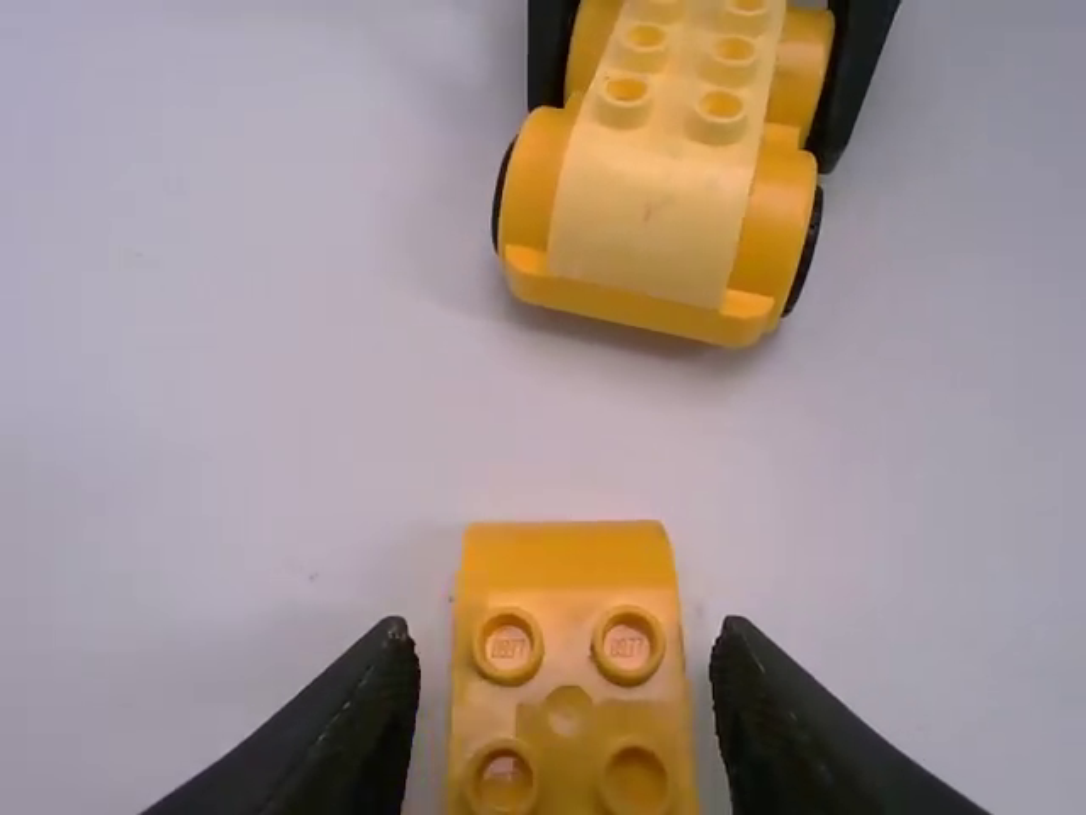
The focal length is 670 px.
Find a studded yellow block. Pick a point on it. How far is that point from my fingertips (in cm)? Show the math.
Where the fingertips would meet: pixel (561, 654), depth ≈ 9.5 cm
Studded yellow block: pixel (570, 695), depth ≈ 8.5 cm
Forward = object depth - fingertip depth = 8.5 - 9.5 = -1.0 cm
Right of the fingertips ≈ 0.1 cm
Down from the fingertips ≈ 0.2 cm
Distance = √(forward² + right² + down²) = √((-1.0)² + 0.1² + 0.2²) = 1.0 cm
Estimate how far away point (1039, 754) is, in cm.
10.2
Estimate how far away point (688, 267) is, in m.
0.117
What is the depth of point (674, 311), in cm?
12.3
